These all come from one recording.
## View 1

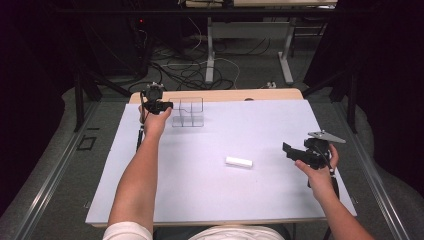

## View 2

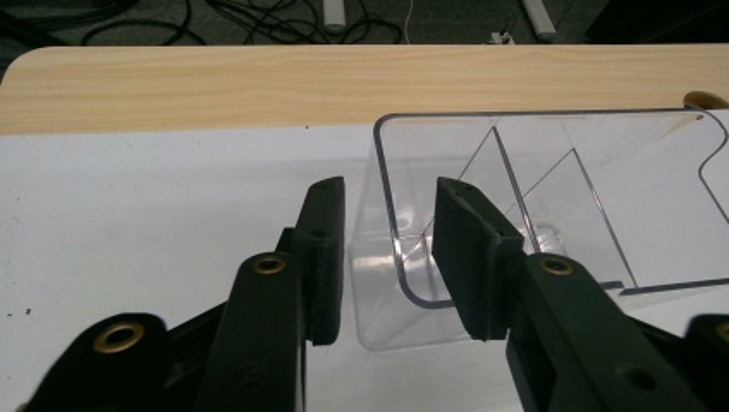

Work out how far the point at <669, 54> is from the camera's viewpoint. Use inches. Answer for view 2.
14 inches or so.
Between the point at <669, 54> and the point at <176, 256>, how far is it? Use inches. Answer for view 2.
Roughly 18 inches in a straight line.
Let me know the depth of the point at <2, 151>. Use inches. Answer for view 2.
It's about 8 inches away.
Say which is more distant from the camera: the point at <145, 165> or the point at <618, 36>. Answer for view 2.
That's the point at <618, 36>.
